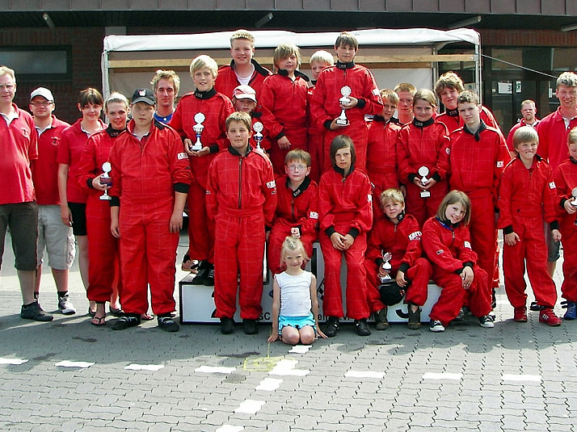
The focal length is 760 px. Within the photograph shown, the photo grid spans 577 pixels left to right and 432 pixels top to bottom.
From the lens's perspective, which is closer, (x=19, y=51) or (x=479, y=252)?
(x=479, y=252)

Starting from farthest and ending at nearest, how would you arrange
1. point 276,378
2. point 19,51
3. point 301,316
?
1. point 19,51
2. point 301,316
3. point 276,378

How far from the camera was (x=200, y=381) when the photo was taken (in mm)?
5198

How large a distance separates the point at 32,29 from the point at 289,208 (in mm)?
10070

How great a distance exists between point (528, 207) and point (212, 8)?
27.4ft

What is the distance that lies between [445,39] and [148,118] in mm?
6737

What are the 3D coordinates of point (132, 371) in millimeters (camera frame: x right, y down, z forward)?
(-1115, 1112, 5430)

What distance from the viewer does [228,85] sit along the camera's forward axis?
7.26 metres

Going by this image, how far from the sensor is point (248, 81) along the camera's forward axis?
7.21 meters

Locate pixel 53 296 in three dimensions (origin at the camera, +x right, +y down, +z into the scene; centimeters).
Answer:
(-252, 87, 816)

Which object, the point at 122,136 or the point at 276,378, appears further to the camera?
the point at 122,136

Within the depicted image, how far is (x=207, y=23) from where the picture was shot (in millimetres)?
14788

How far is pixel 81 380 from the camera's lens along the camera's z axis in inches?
207

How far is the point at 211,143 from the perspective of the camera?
22.1 feet

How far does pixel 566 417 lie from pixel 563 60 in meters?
13.9

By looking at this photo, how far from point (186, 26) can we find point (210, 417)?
11.7 m

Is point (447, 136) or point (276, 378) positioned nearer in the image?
point (276, 378)

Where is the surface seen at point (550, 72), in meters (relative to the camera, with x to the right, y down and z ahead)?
(5.76, -3.16, 16.69)

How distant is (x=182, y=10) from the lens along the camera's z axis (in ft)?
43.8

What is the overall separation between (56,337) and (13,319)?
0.91 metres

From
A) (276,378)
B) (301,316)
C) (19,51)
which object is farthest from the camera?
(19,51)

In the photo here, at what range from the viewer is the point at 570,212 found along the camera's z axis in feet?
22.3

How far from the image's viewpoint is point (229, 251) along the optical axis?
6.38m
